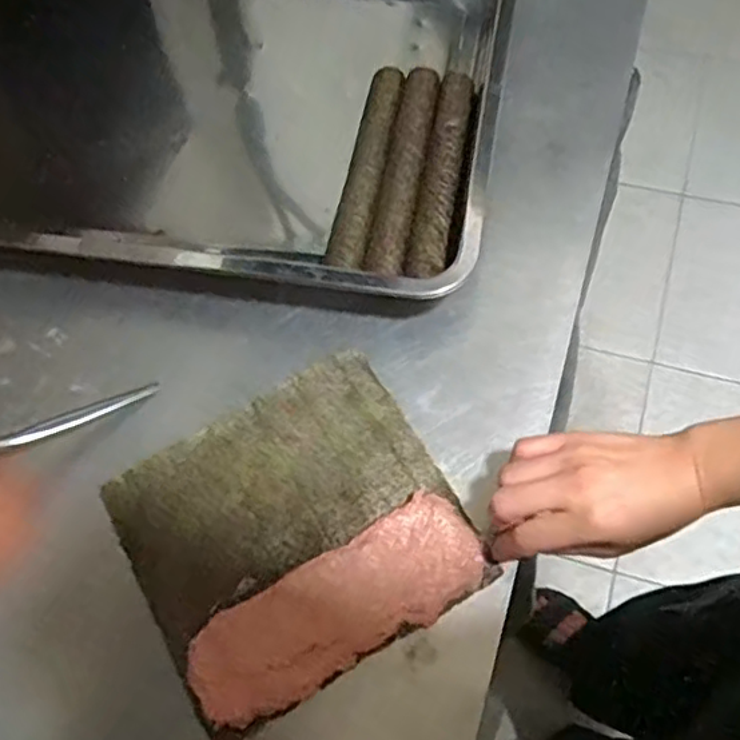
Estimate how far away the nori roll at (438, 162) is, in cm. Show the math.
Opposite edges: (459, 71), (422, 278)
Actual size ≈ 16.4 cm
Size in pixels = √((459 - 422)² + (278 - 71)²) = 210 px
Focal length ≈ 760 px
Depth = focal length · actual size / size in pixels = 760 · 16.4 / 210 = 59.4 cm
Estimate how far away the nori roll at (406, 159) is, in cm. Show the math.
Opposite edges: (425, 67), (380, 274)
Actual size ≈ 16.6 cm
Size in pixels = √((425 - 380)² + (274 - 67)²) = 212 px
Depth = focal length · actual size / size in pixels = 760 · 16.6 / 212 = 59.5 cm
